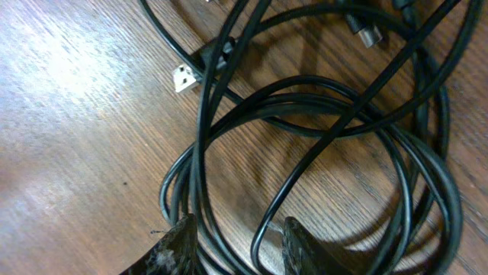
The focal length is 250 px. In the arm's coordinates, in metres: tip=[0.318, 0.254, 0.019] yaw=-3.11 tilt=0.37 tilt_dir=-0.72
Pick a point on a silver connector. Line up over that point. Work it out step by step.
Silver connector: pixel (185, 81)
Going straight down, the gripper lands at: (257, 197)
Error right in the image ≈ -0.037 m
Error up in the image ≈ 0.056 m
Image right, in the arm's axes = (cos(yaw), sin(yaw)) = (cos(-3.11), sin(-3.11)) = (-1.000, -0.032)
Image up, in the arm's axes = (-sin(yaw), cos(yaw)) = (0.032, -1.000)
Move = error right × image right + error up × image up = -0.037 × (-1.000, -0.032) + 0.056 × (0.032, -1.000) = (0.039, -0.055) m
Target = tip + move = (0.318, 0.254) + (0.039, -0.055) = (0.357, 0.199) m
Length of the move = √(0.039² + (-0.055)²) = 0.067 m
Lined up before the move (within 0.02 m)? 0.067 ≥ 0.02, so no
